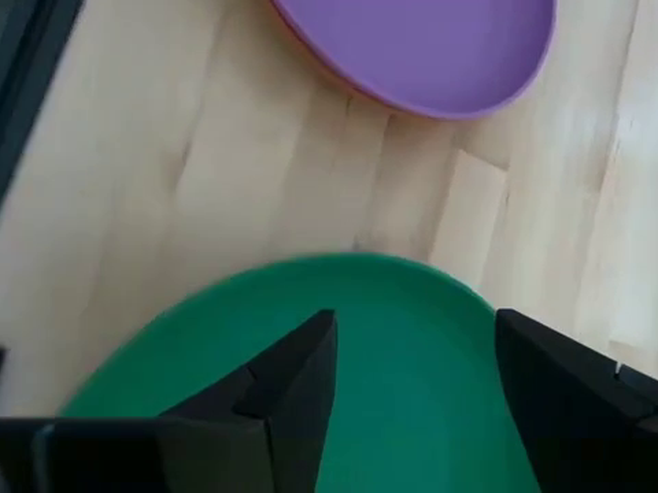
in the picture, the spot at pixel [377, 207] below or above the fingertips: above
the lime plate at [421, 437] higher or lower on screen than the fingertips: lower
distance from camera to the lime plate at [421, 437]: 246mm
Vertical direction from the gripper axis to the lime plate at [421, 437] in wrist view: down
